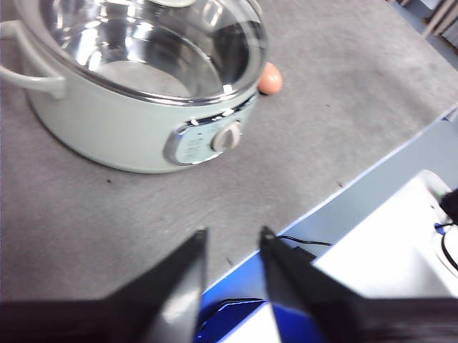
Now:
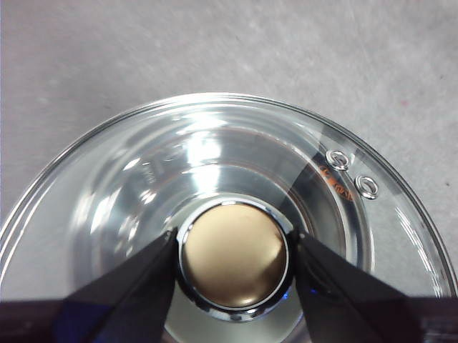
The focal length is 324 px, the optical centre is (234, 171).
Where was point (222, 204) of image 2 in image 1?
out of view
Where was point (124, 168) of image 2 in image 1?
out of view
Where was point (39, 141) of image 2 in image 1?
out of view
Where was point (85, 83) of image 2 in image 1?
out of view
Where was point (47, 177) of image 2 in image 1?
out of view
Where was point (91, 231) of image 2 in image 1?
out of view
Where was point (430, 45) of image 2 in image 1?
[327, 21]
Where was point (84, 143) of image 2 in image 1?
out of view
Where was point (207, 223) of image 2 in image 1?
out of view
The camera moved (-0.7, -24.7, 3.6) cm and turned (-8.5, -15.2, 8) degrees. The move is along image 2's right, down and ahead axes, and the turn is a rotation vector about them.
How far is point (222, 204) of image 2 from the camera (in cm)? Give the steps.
Same point in image 1: out of view, so can't triangulate
Depth by eye ≈ 11.9 cm
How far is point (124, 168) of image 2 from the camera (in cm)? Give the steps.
Same point in image 1: out of view, so can't triangulate
Depth by eye ≈ 19.2 cm
